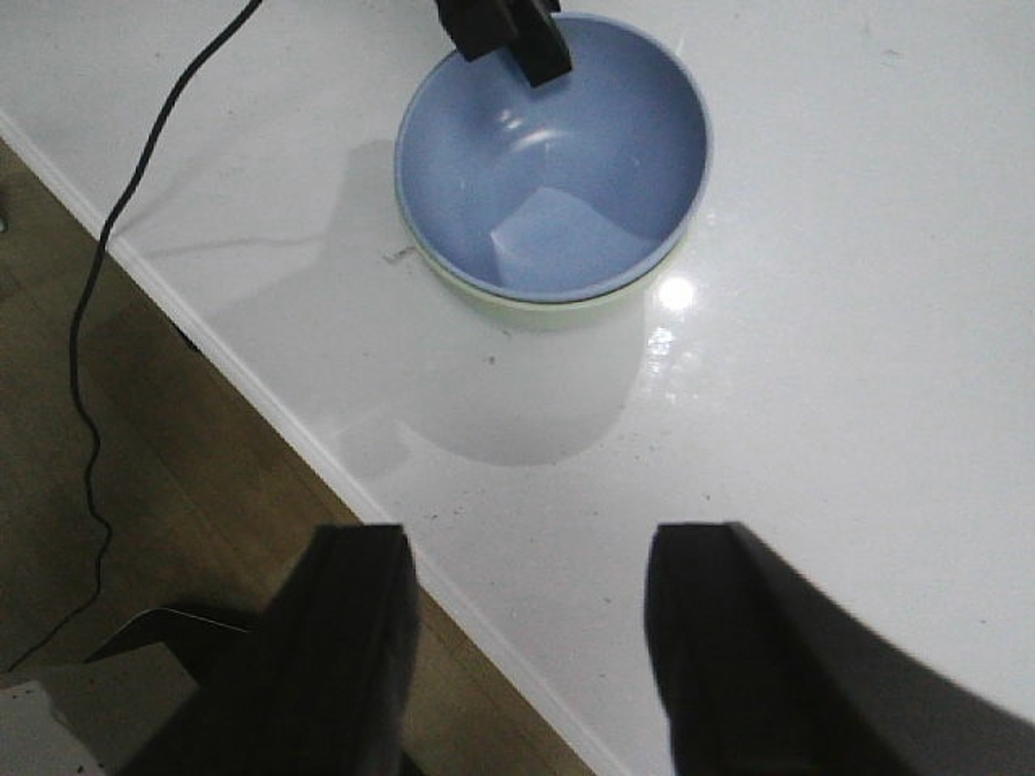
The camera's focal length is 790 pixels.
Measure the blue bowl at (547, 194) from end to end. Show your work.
True size ≈ 13.5 cm
Endpoints: (404, 219), (702, 111)
Size in the image = sqrt((702 - 404)^2 + (219 - 111)^2) = 317 px
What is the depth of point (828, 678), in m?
0.072
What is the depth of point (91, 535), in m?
1.107
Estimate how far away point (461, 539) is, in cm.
34.7
